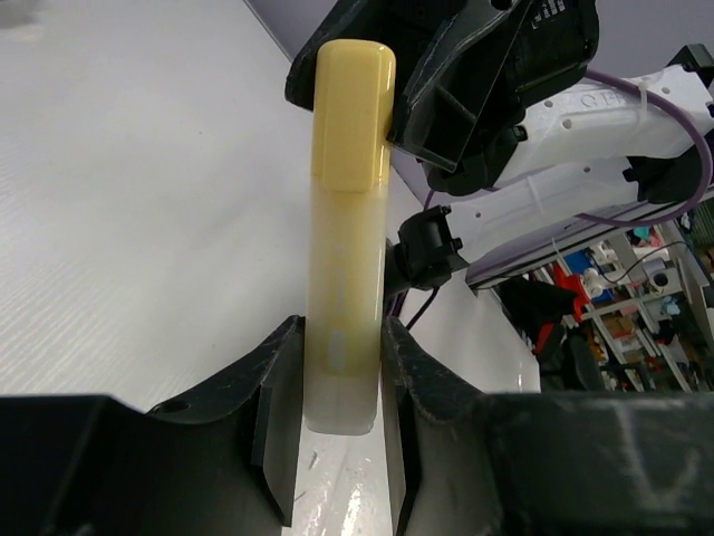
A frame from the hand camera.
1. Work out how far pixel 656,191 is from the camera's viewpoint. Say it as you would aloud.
Forty-one centimetres.
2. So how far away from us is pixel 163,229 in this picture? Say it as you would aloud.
Thirty-nine centimetres.
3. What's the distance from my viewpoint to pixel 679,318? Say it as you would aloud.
Three hundred thirty-seven centimetres.
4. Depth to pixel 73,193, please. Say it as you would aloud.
Thirty-four centimetres.
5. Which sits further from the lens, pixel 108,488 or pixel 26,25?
Pixel 26,25.
